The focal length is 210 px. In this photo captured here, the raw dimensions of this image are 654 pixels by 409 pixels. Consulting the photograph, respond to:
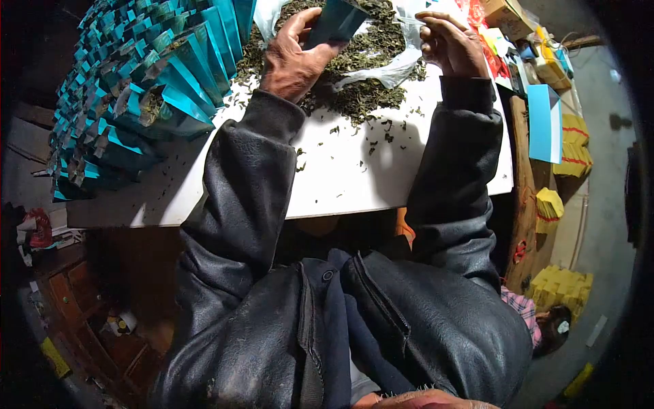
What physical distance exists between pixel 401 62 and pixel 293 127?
0.22 metres

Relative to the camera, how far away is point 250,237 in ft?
0.72

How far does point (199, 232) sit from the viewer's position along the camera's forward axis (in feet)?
0.69

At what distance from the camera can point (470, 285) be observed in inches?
7.22

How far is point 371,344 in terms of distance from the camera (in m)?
0.15

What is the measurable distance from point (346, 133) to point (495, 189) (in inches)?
13.51

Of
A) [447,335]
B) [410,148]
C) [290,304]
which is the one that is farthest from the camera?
[410,148]

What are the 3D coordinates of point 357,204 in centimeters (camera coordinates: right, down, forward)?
(4.9, 1.3, 30.5)

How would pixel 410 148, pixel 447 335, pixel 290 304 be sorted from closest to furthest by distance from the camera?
1. pixel 447 335
2. pixel 290 304
3. pixel 410 148

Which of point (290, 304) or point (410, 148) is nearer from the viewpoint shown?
point (290, 304)

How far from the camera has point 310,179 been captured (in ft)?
0.97

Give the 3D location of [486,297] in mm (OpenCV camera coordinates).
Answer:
(181, 113, 159)

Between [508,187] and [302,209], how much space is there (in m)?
0.45

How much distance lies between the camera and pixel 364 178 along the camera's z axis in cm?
30.4

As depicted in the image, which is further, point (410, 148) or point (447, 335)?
point (410, 148)

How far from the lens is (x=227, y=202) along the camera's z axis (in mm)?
207

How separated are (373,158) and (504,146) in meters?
0.35

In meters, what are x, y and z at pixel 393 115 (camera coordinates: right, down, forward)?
(0.110, -0.128, 0.302)

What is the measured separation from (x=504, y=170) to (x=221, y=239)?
54.1 centimetres

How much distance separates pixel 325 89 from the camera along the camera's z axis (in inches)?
11.21

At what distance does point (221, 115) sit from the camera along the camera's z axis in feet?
0.92

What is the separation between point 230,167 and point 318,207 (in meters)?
0.14
